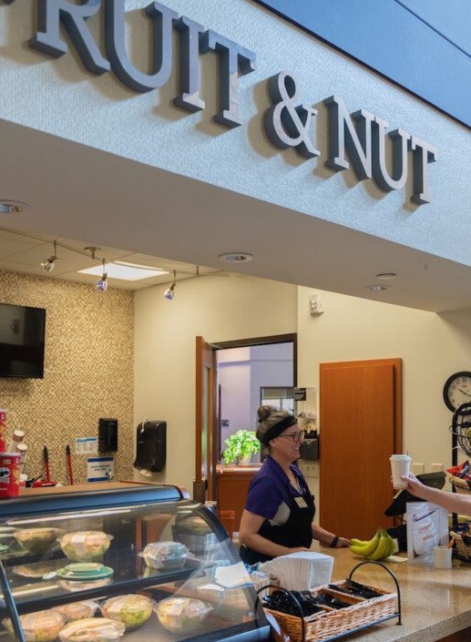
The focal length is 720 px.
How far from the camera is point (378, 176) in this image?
3.03m

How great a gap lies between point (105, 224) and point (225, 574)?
136 centimetres

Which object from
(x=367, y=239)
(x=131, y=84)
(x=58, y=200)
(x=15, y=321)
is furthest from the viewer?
(x=15, y=321)

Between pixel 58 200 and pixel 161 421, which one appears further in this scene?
pixel 161 421

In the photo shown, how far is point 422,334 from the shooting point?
5099 mm

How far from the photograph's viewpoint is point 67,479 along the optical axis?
24.4ft

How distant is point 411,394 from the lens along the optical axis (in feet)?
16.9

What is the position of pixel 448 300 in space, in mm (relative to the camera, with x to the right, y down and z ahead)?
(1338, -132, 4517)

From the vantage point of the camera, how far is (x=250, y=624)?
7.09ft

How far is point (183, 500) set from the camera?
7.69 ft

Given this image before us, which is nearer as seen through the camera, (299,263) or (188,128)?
(188,128)

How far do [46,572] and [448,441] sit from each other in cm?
343

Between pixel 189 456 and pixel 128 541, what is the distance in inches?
199

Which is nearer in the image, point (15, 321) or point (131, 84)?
point (131, 84)

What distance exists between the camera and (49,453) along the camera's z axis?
23.9 ft

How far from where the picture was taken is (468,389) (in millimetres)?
4765

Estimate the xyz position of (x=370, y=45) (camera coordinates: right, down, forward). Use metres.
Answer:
(0.58, -1.18, 3.09)

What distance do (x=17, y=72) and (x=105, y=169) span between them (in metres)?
0.41

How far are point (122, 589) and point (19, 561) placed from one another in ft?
1.05

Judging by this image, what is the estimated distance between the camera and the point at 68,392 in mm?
7504

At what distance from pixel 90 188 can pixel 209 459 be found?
153 inches

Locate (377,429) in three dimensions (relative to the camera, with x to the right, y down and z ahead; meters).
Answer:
(1.04, 0.79, 5.27)

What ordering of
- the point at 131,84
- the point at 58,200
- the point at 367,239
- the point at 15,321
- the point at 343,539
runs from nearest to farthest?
the point at 131,84, the point at 58,200, the point at 367,239, the point at 343,539, the point at 15,321
